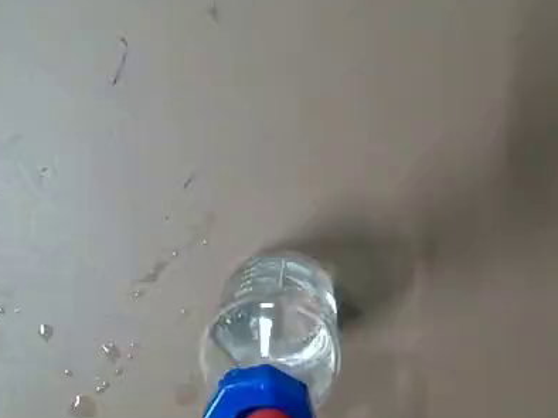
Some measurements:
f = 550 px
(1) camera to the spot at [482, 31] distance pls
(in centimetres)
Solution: 24.0cm
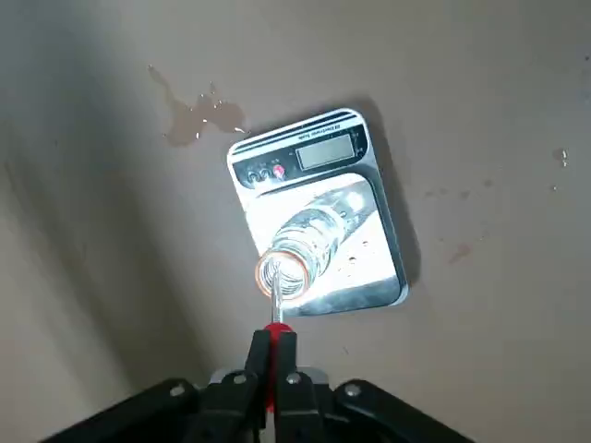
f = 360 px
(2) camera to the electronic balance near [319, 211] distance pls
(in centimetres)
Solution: 33.8cm
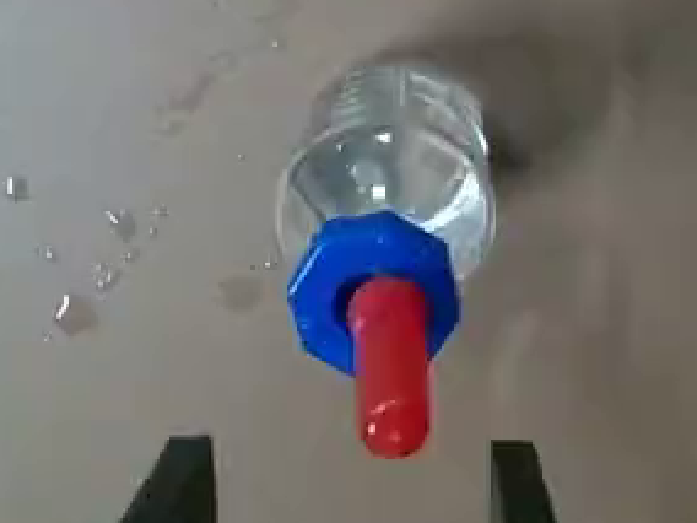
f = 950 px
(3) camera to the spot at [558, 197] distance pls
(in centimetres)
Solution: 29.9cm
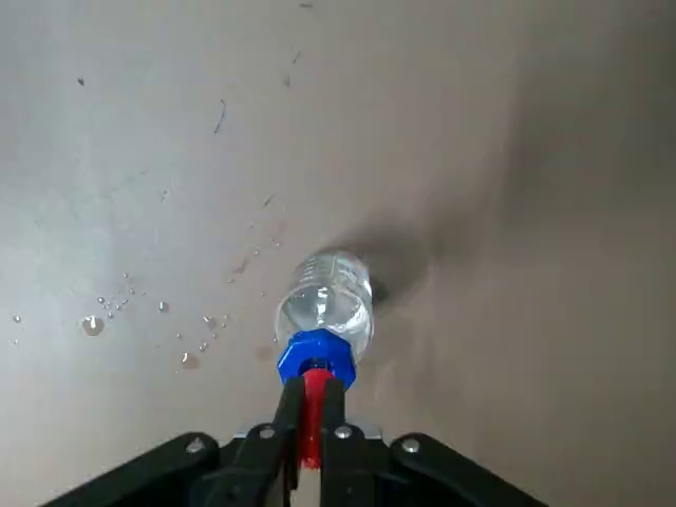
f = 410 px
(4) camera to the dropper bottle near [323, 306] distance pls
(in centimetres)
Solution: 21.8cm
